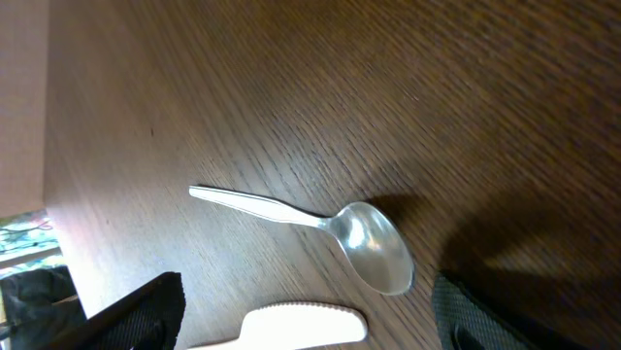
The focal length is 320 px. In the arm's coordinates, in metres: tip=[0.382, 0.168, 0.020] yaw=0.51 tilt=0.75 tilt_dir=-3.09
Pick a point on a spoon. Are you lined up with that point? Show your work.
Spoon: at (365, 232)
Going straight down, the gripper lands at: (350, 263)
Gap right in the picture ≈ 0.006 m
Gap up in the picture ≈ 0.014 m
Picture right, in the arm's axes = (cos(yaw), sin(yaw)) = (cos(0.51), sin(0.51)) = (0.873, 0.488)
Picture up, in the arm's axes = (-sin(yaw), cos(yaw)) = (-0.488, 0.873)
Move = gap right × picture right + gap up × picture up = 0.006 × (0.873, 0.488) + 0.014 × (-0.488, 0.873) = (-0.002, 0.015) m
Target = tip + move = (0.382, 0.168) + (-0.002, 0.015) = (0.380, 0.183) m
Distance to move = √((-0.002)² + 0.015²) = 0.015 m
Lined up (within 0.02 m)? 0.015 < 0.02, so yes
